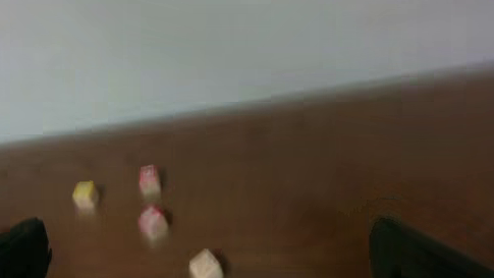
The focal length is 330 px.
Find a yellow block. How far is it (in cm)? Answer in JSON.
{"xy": [85, 192], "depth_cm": 55.2}
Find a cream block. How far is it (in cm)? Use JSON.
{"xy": [205, 270], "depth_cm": 40.8}
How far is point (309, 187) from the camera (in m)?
0.503
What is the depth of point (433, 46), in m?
0.620
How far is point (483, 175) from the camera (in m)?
0.456
